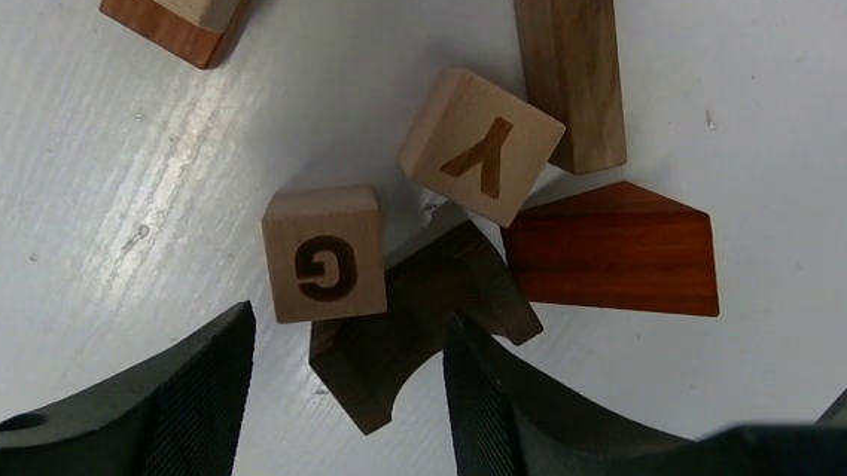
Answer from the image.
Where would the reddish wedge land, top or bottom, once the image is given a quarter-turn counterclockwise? Top.
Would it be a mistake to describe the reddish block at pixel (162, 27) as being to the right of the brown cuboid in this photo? Yes.
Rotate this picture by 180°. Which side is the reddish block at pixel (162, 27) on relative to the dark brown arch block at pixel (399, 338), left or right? Right.
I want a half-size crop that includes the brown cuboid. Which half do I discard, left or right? Left.
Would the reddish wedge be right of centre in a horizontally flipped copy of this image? No.
